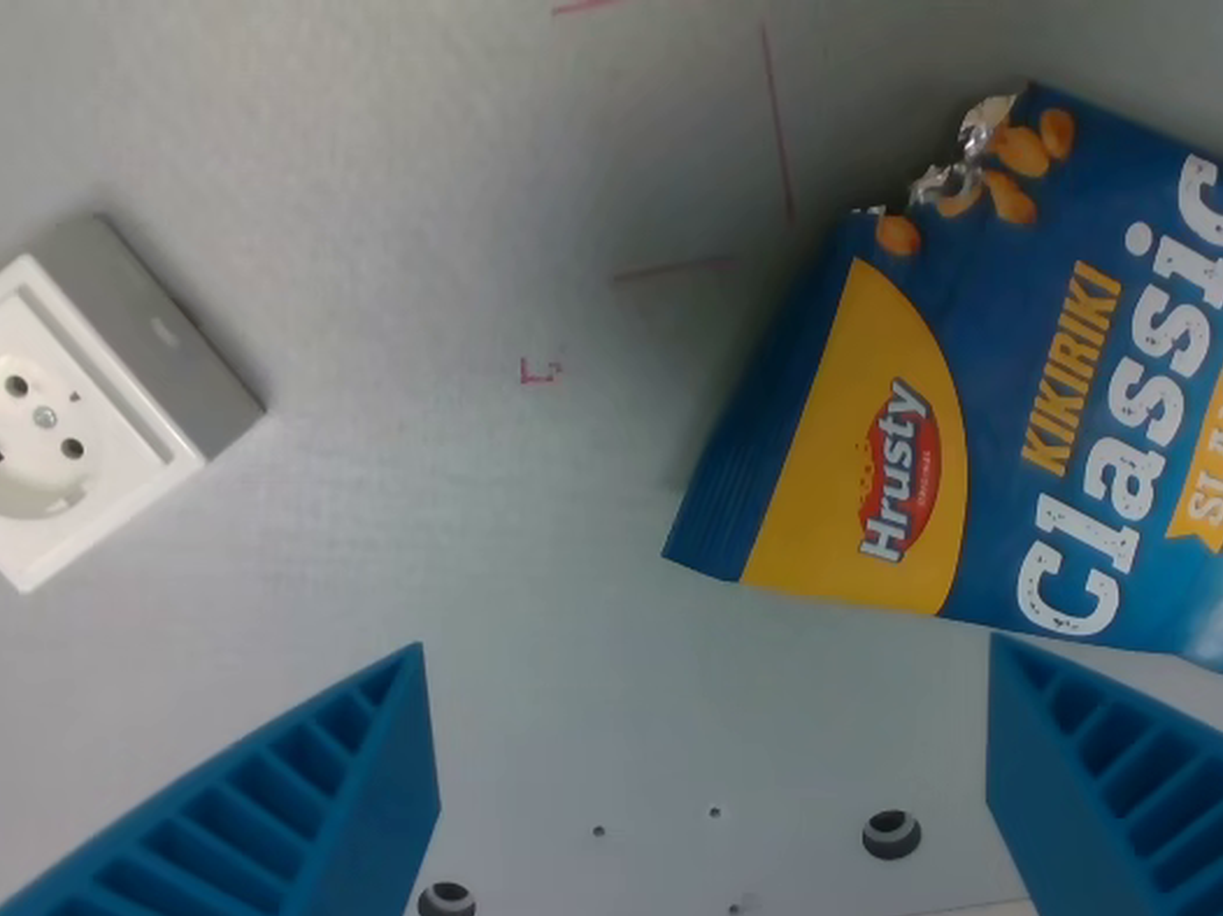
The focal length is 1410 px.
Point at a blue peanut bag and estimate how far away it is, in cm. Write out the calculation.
Position in the image: (1103, 396)
Endpoints: (1051, 633), (1165, 137)
Apparent size = √((1165 - 1051)² + (633 - 137)²) = 509 px
Real size ≈ 11.0 cm
Distance from the camera = focal length · real size / apparent size = 1410 · 11.0 / 509 = 30.5 cm
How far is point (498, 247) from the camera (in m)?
0.313
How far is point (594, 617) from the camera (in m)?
0.350
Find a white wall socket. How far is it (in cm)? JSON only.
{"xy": [91, 401], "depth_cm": 28.7}
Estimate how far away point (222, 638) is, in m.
0.351
